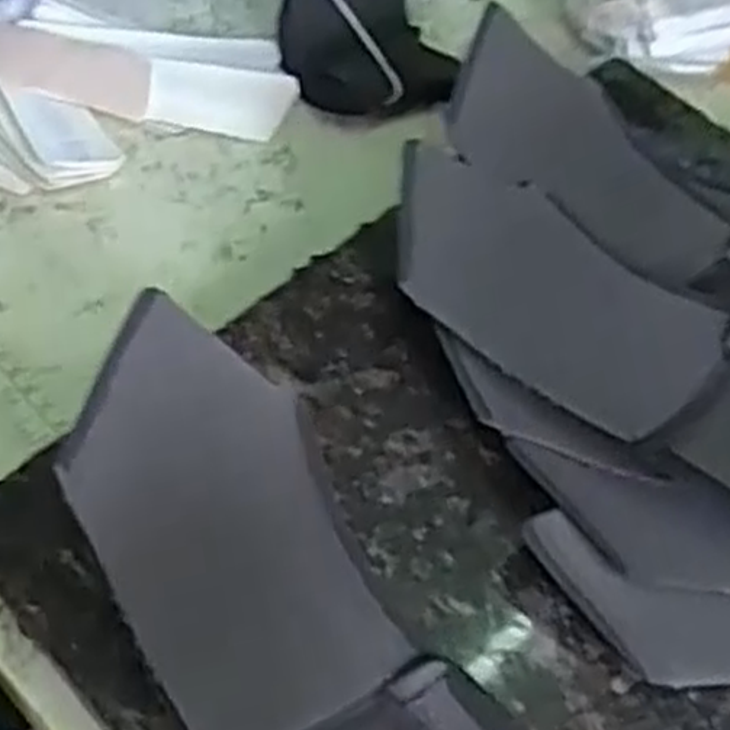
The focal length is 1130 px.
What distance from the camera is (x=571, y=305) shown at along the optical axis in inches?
16.31

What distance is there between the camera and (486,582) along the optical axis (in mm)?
376

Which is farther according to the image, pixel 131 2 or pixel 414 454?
pixel 131 2

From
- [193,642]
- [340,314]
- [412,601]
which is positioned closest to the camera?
[193,642]

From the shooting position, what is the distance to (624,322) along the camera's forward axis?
414 mm

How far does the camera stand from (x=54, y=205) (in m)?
0.471

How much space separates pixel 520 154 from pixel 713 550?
164 mm

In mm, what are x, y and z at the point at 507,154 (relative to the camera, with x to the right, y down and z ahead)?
(55, -81, 442)

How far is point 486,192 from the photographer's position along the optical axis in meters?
0.432

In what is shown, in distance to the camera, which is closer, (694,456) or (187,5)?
(694,456)

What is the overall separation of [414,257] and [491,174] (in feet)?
0.164

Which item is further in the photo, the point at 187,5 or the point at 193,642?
the point at 187,5

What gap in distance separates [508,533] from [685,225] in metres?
0.142

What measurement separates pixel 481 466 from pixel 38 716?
17.0cm

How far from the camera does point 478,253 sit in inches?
16.49

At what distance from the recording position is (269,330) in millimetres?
419

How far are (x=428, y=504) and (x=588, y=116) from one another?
17.4 centimetres

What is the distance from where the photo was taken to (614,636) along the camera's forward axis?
0.365m

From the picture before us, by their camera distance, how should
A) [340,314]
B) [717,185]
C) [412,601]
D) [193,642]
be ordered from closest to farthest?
[193,642]
[412,601]
[340,314]
[717,185]

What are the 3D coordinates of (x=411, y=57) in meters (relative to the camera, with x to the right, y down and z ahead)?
(0.021, -0.141, 0.520)

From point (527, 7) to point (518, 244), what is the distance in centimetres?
20.3

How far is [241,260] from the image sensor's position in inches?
18.33

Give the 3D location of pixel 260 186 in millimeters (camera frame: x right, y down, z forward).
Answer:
(-46, -78, 490)
